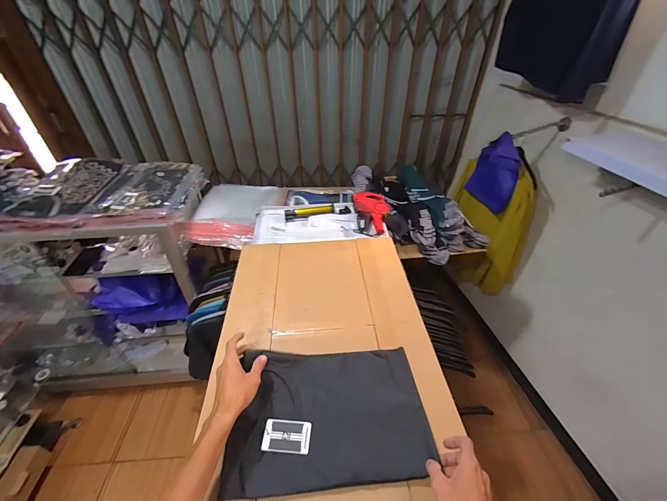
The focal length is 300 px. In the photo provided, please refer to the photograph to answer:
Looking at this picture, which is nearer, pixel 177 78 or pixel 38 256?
pixel 38 256

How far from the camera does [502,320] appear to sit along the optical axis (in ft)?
5.593

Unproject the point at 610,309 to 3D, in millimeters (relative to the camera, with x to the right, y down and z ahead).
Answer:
(1162, 246, 1258)

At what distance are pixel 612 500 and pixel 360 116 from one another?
7.514 feet

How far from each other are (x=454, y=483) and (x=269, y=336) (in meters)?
0.463

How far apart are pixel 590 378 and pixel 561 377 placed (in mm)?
123

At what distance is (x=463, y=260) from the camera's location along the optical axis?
1.728 meters

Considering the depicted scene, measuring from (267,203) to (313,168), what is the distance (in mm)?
890

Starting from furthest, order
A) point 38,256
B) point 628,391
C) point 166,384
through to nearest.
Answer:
point 166,384 > point 628,391 > point 38,256

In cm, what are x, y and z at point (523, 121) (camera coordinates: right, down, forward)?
(99.6, -67.7, 157.2)

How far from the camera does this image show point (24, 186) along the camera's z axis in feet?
3.599

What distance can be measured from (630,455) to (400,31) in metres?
2.287

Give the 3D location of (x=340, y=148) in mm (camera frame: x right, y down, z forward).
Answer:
(48, -739, 2176)

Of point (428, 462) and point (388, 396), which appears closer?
point (428, 462)

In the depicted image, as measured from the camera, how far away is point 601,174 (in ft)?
4.166

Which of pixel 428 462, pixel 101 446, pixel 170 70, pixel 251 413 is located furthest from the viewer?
pixel 170 70

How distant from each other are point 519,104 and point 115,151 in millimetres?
2648

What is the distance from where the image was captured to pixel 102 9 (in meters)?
1.658

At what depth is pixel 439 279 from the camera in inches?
71.62

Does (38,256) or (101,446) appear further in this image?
(101,446)

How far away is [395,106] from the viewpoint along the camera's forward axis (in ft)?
6.648

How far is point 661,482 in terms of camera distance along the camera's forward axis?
1.073 metres

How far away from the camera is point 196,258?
1.487 m
